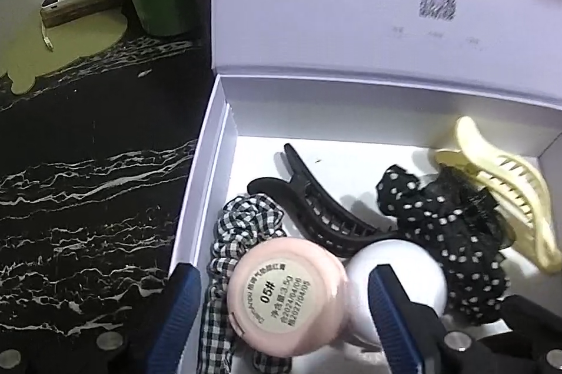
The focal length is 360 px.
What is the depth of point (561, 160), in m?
0.187
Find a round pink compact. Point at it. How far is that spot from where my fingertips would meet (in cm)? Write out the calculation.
Where the fingertips would meet: at (284, 267), depth ≈ 13.1 cm
Round pink compact: at (285, 299), depth ≈ 13.3 cm
Forward = object depth − fingertip depth = 13.3 − 13.1 = 0.2 cm
Right of the fingertips ≈ 0.0 cm
Down from the fingertips ≈ 1.4 cm
Distance = √(forward² + right² + down²) = √(0.2² + 0.0² + 1.4²) = 1.4 cm
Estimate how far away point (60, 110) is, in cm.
25.4
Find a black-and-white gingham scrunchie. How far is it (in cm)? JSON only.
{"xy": [253, 219], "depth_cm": 17.7}
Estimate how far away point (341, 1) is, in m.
0.159
